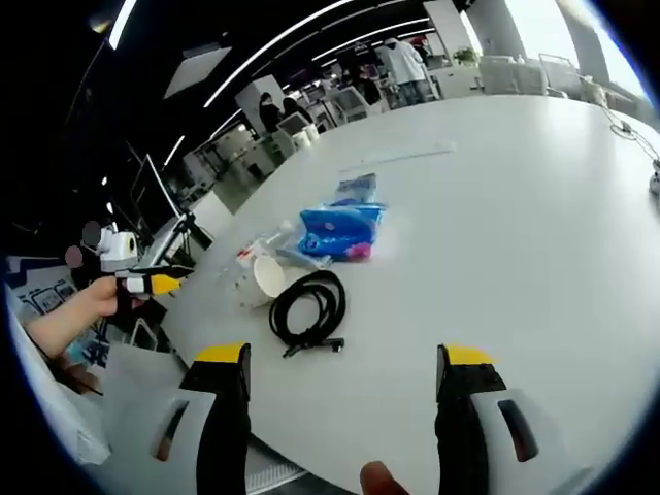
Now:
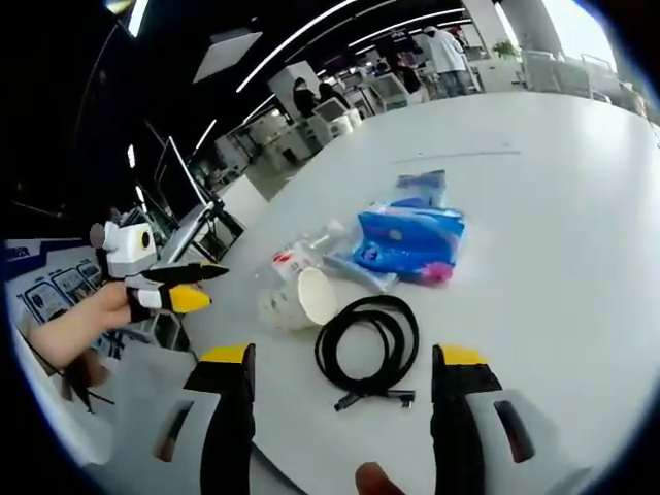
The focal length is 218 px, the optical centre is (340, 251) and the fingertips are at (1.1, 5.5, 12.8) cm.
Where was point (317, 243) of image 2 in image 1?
[271, 240]
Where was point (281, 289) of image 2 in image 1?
[243, 274]
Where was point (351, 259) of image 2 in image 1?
[297, 249]
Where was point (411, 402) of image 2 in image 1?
[341, 347]
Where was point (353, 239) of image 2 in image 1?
[298, 234]
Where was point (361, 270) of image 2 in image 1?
[304, 256]
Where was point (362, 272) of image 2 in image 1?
[305, 258]
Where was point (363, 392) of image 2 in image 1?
[304, 343]
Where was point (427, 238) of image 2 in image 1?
[353, 226]
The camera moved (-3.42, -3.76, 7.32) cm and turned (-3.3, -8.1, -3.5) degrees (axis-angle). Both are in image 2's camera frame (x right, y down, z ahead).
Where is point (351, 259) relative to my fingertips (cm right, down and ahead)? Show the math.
Same point in image 1: (297, 249)
Lens distortion: small
Corrected for the turn = (297, 249) rotated by (3.3, 8.1, 3.5) degrees = (329, 235)
Disparity in y = 235 - 259 = -24 px
Pixels from centre = 235 - 251 = -16 px
Depth = (focal length · move down - pixels from centre · move ahead) / disparity = (218 · (-3.76) - (-16) · 7.32) / (-24) = (-819.68 - (-117.12)) / (-24) = -702.56 / (-24) = 29.3 cm
Right of the camera = (x - centre x) · depth / focal length = (351 - 340) · 29.3 / 218 = 1.5 cm
Down from the camera = (y - centre y) · depth / focal length = (259 - 251) · 29.3 / 218 = 1.1 cm
Offset = (right, down, depth) - fingertips = (1.5, 1.1, 29.3) - (1.1, 5.5, 12.8) = (0.4, -4.4, 16.5) cm
Between the fingers? no
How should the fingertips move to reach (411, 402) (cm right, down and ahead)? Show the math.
Same point in image 1: (341, 347)
Lens distortion: too large to triangulate
Estimated depth ≈ 14.5 cm
Right of the camera ≈ 6.0 cm
Down from the camera ≈ 12.8 cm
Offset = (right, down, depth) - fingertips = (6.0, 12.8, 14.5) - (1.1, 5.5, 12.8) = (4.9, 7.3, 1.7) cm
Between the fingers? no
